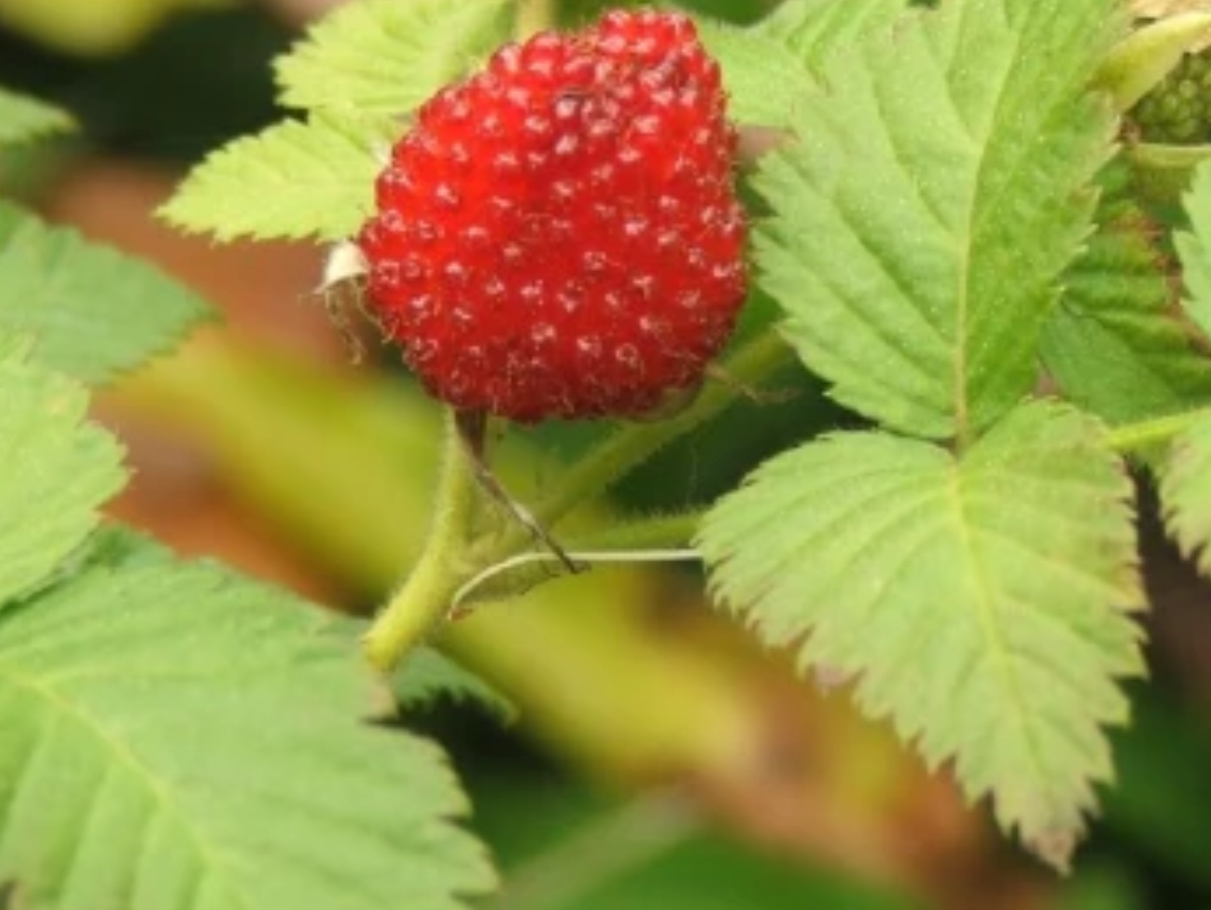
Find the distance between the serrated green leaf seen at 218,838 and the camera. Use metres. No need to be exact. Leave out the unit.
0.19
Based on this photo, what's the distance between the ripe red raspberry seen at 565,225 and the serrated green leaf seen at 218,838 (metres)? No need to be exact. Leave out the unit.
0.03
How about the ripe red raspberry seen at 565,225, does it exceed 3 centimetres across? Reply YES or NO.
NO
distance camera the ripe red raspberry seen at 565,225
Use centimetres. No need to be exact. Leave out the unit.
21
